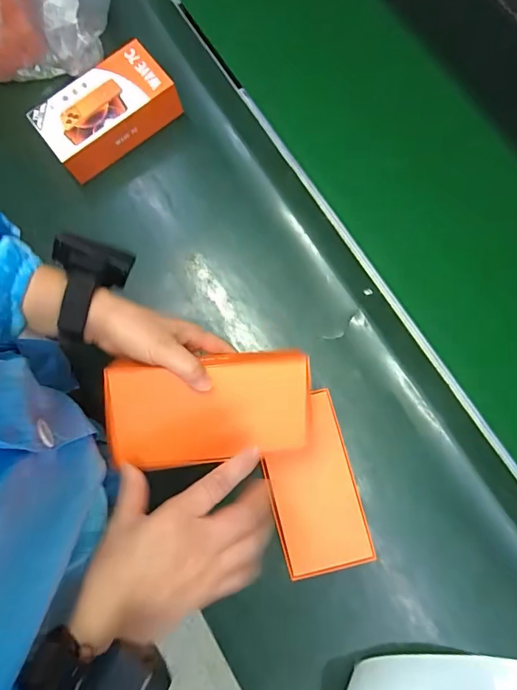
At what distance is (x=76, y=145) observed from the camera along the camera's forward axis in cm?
54.1

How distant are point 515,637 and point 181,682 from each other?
1021mm

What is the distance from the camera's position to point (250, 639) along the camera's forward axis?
18.89 inches

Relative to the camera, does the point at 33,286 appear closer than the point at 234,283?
Yes

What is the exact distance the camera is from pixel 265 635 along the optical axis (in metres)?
0.478

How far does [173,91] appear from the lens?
0.552 m

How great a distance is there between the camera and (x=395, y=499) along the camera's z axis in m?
0.500

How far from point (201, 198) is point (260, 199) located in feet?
0.293

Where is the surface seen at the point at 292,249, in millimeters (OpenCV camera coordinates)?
(47, -130, 556)

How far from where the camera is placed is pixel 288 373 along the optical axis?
37.0 centimetres

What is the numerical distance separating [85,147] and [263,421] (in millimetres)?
439

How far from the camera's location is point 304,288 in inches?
21.55

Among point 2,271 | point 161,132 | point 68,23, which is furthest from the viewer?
point 161,132

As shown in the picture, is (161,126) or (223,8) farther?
(223,8)

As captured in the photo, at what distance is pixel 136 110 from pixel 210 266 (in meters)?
0.223

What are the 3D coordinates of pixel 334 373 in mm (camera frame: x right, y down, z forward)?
(96, 35, 519)

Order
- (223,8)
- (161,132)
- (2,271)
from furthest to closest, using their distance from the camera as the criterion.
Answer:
(223,8) > (161,132) > (2,271)

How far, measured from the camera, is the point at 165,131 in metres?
0.608

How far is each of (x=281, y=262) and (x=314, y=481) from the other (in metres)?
0.286

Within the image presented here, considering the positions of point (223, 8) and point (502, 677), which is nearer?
point (502, 677)

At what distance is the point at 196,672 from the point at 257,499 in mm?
1150

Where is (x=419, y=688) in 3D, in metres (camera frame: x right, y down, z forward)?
(0.168, 0.357, 0.440)

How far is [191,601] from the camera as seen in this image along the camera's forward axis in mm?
281
